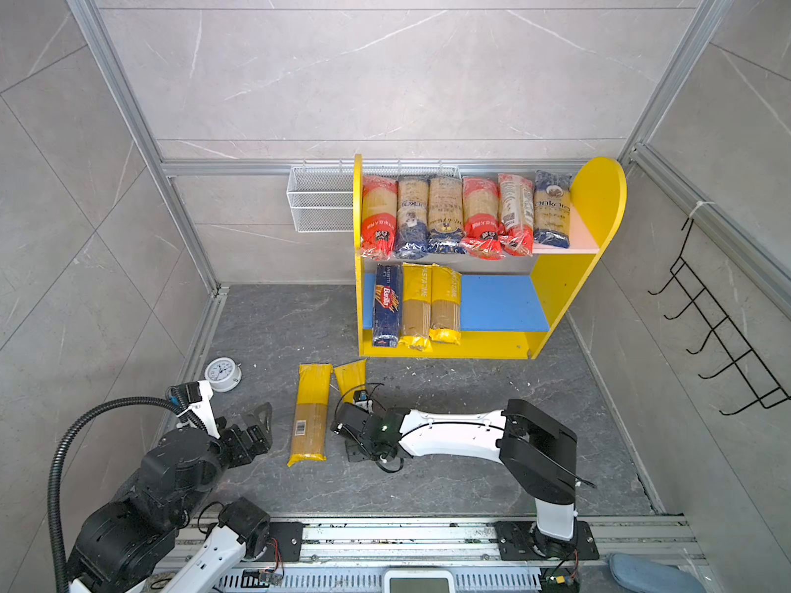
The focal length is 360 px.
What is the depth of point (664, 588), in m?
0.682
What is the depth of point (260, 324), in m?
1.140
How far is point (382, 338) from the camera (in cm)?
87.6
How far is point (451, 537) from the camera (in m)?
0.763
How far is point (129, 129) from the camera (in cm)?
84.0
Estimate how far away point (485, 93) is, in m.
0.814
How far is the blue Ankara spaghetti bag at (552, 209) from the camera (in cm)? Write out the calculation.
Actual size ≈ 7.9 cm
Endpoints: (534, 209), (571, 209)
Apparent size = 571 − 534 = 37 px
Depth = focal length × actual size / apparent size = 360 × 7.9 / 37 = 76.9 cm
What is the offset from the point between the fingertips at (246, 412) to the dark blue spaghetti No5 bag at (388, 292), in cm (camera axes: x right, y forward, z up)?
26.6, 32.9, 23.1
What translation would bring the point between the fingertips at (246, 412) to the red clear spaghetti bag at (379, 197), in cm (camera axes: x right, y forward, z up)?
23.7, 16.4, 43.0
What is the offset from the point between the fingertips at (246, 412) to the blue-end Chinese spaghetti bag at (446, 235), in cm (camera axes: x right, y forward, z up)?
36.6, 7.5, 32.5
